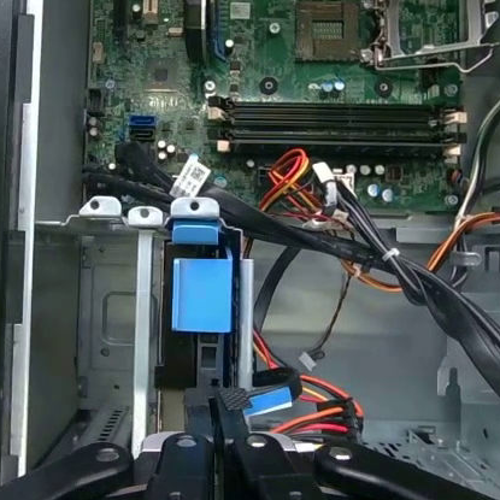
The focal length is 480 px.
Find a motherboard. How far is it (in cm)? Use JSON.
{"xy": [236, 53], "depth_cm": 31.8}
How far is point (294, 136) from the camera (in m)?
0.306
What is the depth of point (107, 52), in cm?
32.1
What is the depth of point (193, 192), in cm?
24.3
